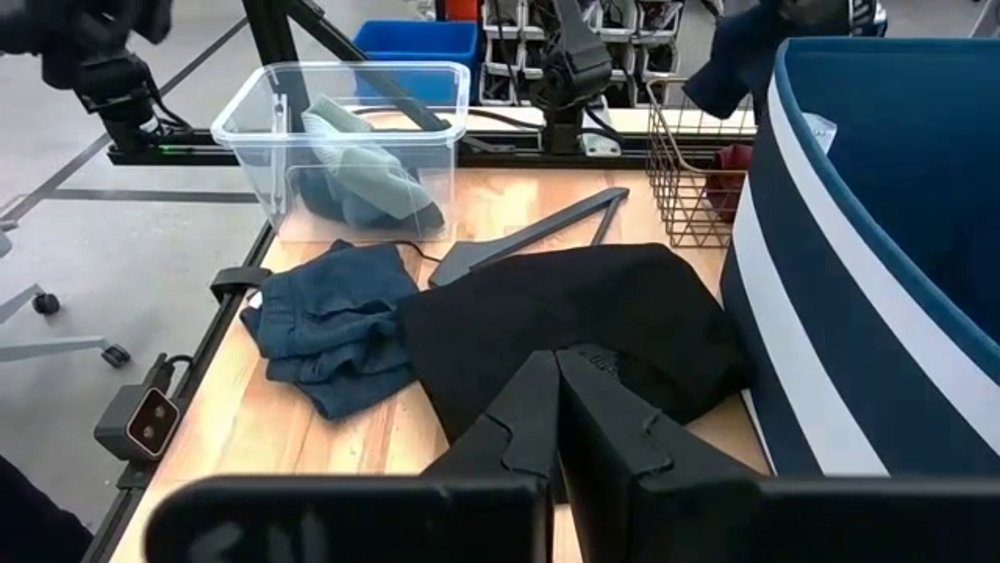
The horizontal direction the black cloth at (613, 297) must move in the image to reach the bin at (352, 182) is left.
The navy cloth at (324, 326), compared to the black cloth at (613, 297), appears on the left side in the image.
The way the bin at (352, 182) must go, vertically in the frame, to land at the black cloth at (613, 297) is down.
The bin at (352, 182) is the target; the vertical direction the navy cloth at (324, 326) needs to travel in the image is up.
